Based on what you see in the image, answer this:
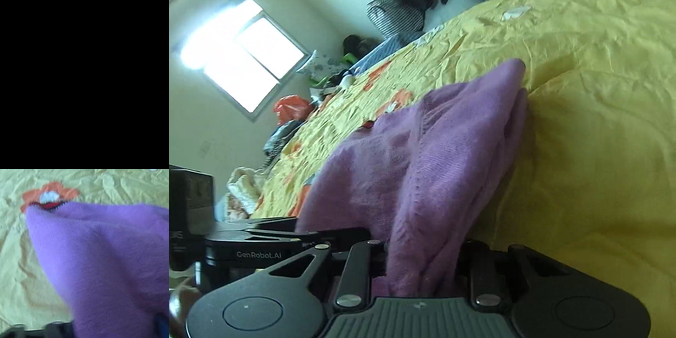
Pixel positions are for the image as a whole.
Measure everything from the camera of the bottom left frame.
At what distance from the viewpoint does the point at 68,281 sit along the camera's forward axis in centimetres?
13.7

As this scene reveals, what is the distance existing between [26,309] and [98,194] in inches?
8.44

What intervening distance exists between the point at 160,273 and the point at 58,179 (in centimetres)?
26.7

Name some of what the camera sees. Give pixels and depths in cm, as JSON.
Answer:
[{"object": "purple garment", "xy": [137, 266], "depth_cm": 14.4}]

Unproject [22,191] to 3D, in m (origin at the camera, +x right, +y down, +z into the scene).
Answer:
(-0.115, -0.112, 0.305)

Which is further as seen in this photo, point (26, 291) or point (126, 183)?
point (126, 183)

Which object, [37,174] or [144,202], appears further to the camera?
[37,174]

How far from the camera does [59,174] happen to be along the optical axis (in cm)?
34.4

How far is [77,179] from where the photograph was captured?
1.080ft

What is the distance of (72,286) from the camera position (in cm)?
13.4

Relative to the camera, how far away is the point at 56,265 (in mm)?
150

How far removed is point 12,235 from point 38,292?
9.6cm

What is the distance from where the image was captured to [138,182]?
0.331 meters

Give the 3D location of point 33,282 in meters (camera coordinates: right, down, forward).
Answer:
(-0.055, 0.029, 0.187)

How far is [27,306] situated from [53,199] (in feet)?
0.586

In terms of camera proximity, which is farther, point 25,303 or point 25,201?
point 25,201

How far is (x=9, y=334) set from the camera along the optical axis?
0.294ft

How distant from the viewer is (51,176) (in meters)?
0.339
